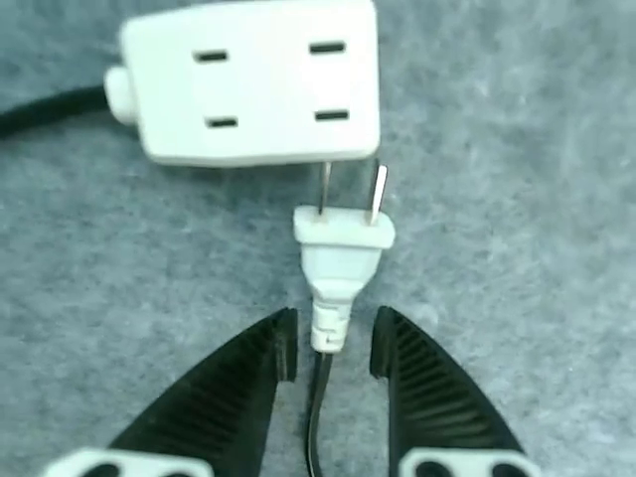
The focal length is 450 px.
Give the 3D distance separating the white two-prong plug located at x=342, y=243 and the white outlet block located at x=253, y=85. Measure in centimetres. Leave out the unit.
4.1
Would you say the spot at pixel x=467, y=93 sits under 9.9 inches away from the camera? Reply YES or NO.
YES
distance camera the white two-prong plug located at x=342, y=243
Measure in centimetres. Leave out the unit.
10.7
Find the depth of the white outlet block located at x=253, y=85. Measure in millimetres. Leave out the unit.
85
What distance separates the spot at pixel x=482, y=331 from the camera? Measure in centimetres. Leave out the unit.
12.7
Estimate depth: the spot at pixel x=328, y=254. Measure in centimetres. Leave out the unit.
10.9
